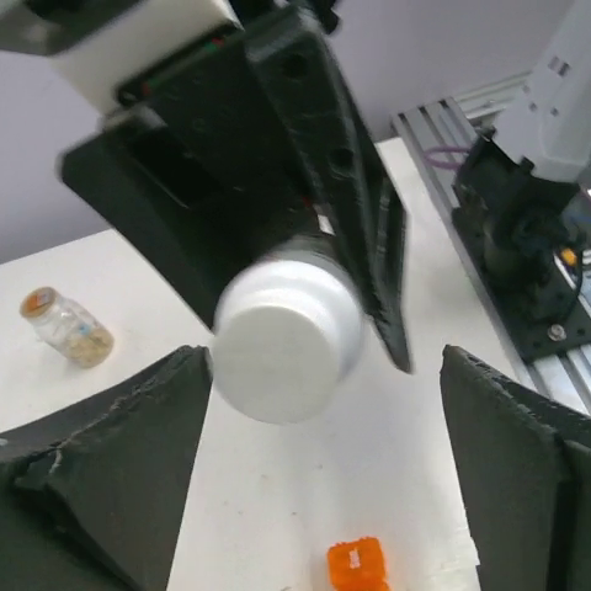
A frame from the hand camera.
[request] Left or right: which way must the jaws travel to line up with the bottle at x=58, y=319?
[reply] Left.
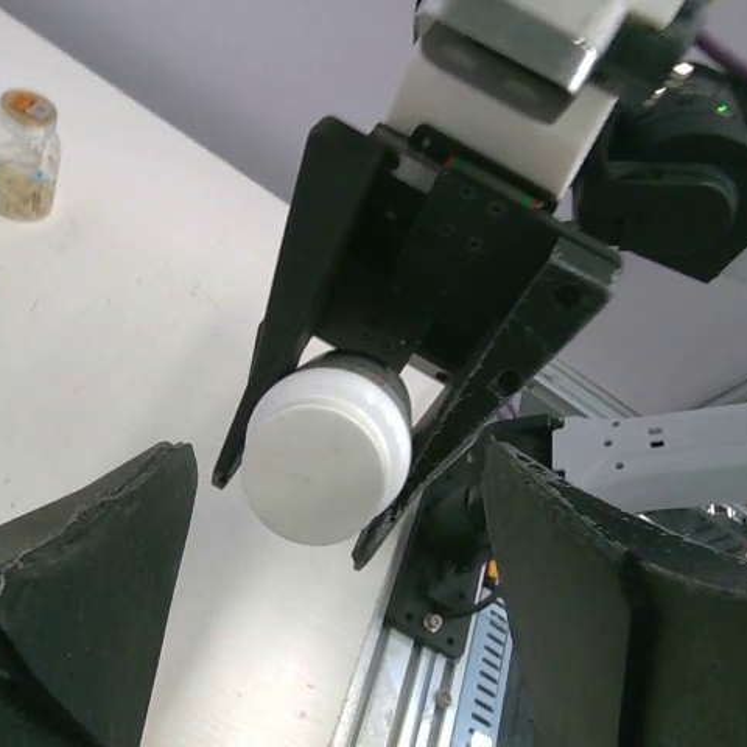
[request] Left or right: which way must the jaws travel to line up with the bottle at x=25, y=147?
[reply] Left.
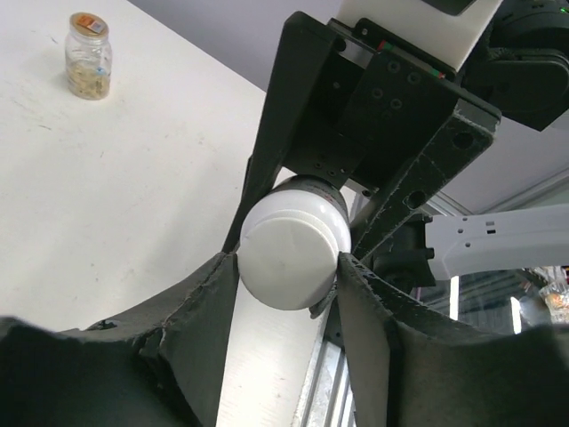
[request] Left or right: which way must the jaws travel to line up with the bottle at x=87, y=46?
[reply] Left.
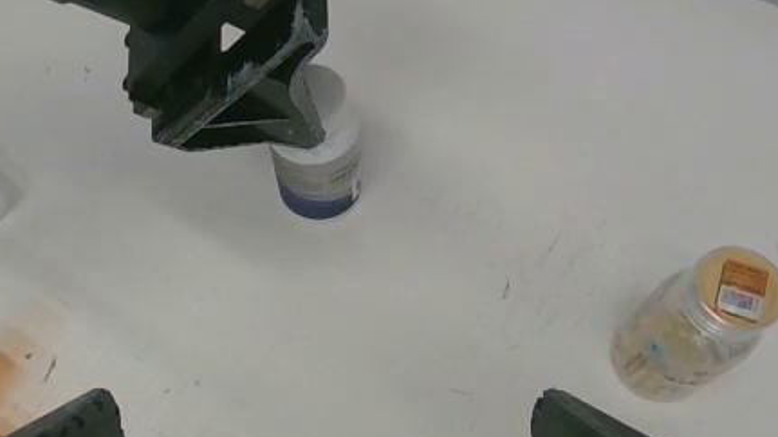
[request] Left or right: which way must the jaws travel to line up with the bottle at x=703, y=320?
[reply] Right.
